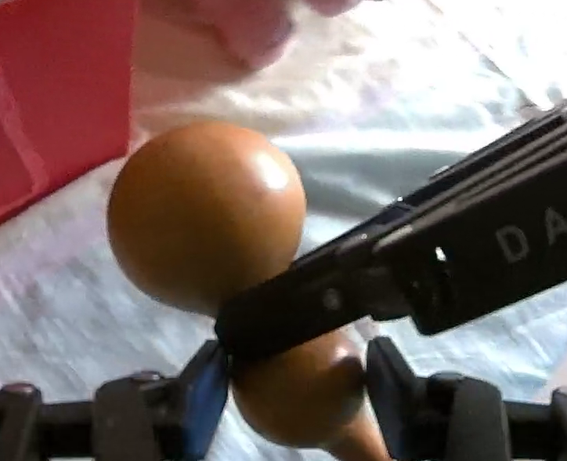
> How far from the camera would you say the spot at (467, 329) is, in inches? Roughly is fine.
11 in
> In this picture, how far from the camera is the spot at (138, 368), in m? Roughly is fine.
0.24 m
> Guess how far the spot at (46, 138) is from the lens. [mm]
227 mm
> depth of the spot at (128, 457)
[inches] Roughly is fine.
3 in
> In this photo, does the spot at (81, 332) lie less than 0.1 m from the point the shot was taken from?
no
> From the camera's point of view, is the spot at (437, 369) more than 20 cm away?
yes
